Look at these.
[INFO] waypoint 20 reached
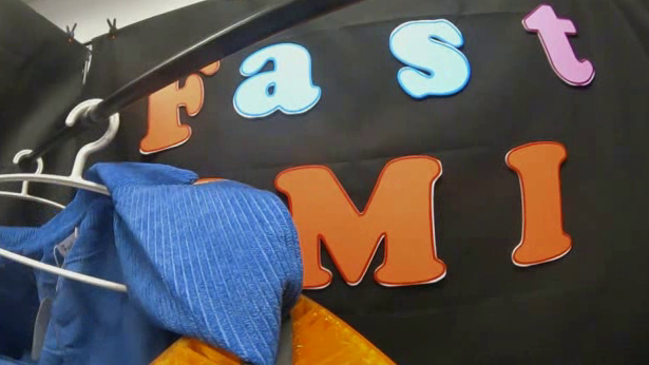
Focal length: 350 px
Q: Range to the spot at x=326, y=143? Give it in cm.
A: 80.0
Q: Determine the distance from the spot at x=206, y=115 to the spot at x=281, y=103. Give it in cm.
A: 22.6
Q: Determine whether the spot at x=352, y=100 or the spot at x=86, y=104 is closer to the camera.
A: spot at x=86, y=104
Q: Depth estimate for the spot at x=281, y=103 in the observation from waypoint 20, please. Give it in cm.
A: 85.0
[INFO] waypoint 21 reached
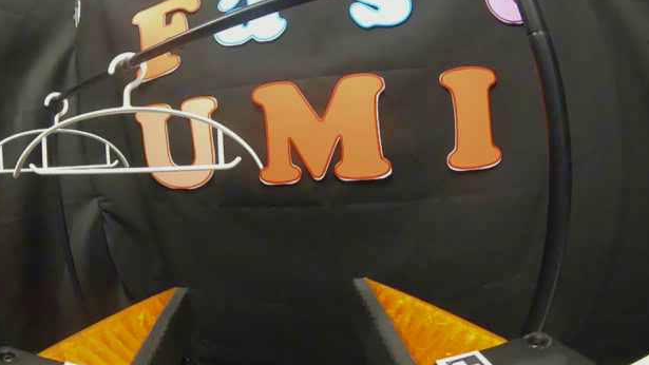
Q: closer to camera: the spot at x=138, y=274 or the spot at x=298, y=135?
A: spot at x=298, y=135
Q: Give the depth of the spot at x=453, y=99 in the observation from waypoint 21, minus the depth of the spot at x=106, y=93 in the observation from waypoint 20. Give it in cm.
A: -13.1
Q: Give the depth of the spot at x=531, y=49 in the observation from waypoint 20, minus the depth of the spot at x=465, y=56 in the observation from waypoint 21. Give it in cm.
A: -12.7
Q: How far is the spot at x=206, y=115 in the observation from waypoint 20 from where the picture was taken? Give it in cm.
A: 89.0
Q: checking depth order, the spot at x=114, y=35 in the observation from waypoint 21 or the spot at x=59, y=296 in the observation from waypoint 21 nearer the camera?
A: spot at x=59, y=296 in the observation from waypoint 21
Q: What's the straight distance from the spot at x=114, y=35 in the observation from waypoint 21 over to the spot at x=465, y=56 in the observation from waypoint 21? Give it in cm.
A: 127.2
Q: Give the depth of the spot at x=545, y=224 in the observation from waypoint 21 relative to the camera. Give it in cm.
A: 90.2
